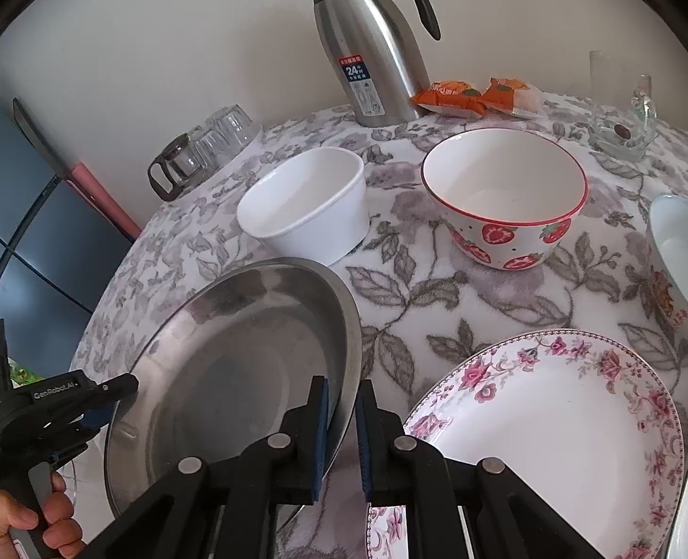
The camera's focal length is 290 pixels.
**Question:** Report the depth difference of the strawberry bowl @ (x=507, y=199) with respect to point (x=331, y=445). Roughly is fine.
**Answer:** 11 centimetres

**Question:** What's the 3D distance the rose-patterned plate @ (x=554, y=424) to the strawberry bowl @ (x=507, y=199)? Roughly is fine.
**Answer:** 18 centimetres

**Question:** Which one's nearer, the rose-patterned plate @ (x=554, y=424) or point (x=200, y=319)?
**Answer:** the rose-patterned plate @ (x=554, y=424)

